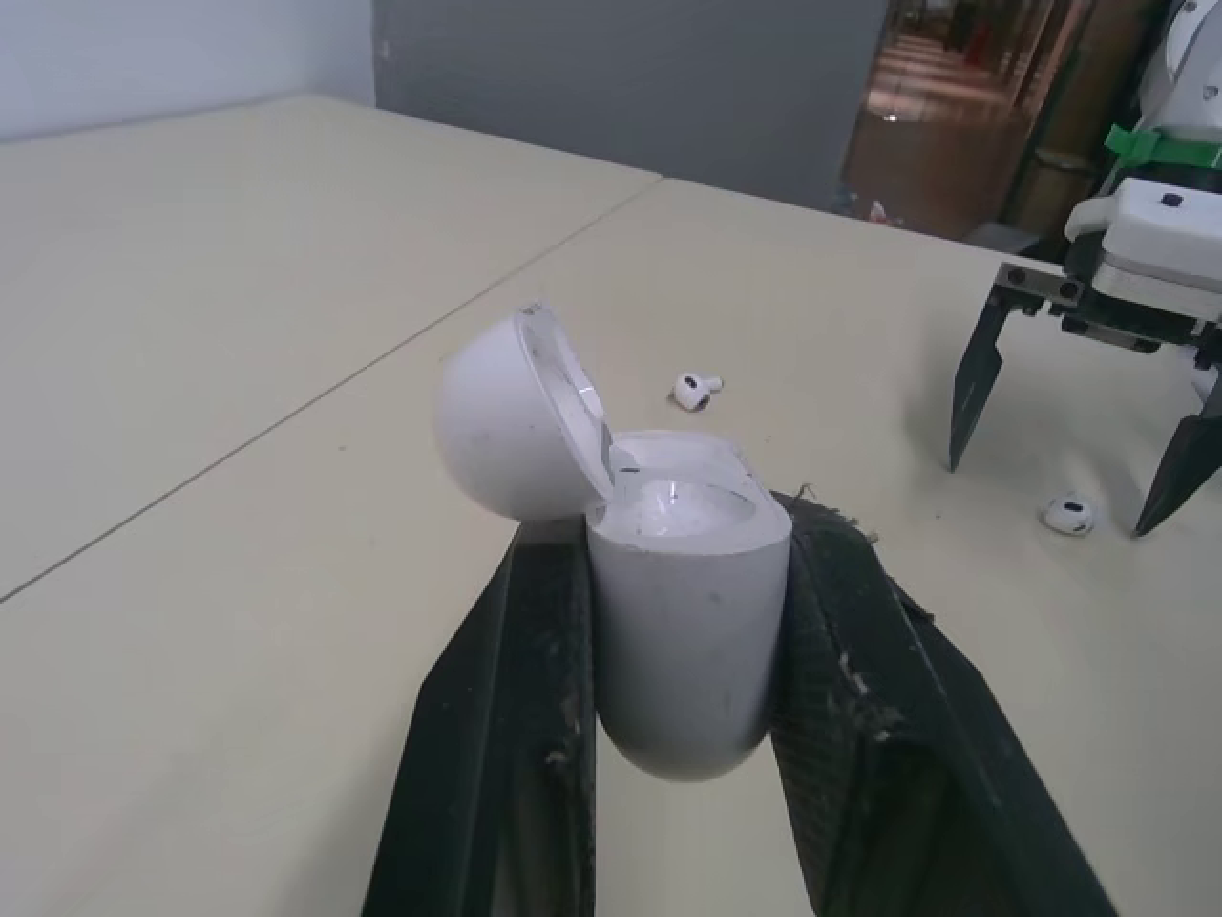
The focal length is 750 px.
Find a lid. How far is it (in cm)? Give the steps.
Location: (505, 411)
Edge pixels: (472, 341), (569, 516)
Apparent size = √((569 - 472)² + (516 - 341)²) = 200 px
Physical size ≈ 2.0 cm
Distance from the camera = focal length · physical size / apparent size = 750 · 2.0 / 200 = 7.5 cm
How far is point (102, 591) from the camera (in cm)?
21.3
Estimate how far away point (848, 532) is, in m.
0.076
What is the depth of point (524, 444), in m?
0.073
